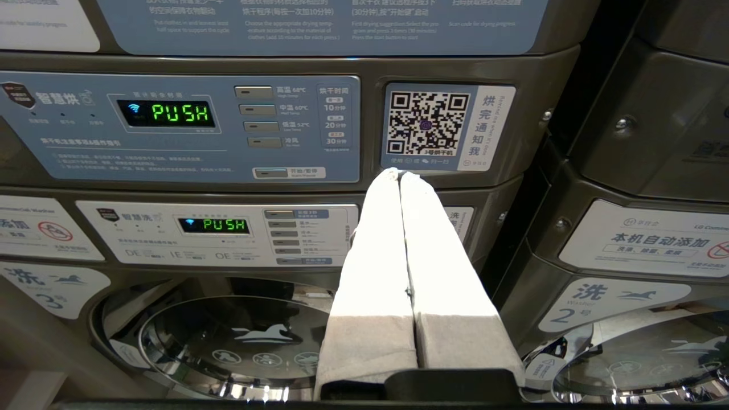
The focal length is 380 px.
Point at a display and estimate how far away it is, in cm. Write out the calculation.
Position in the image: (165, 113)
Edge pixels: (122, 113), (212, 114)
Size in pixels = sqrt((212 - 122)^2 + (114 - 113)^2) = 90 px
Actual size: about 7.1 cm
Depth = focal length * actual size / size in pixels = 380 * 7.1 / 90 = 30.0 cm
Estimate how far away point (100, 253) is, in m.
0.43
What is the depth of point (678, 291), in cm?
46.9
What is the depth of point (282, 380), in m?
0.76
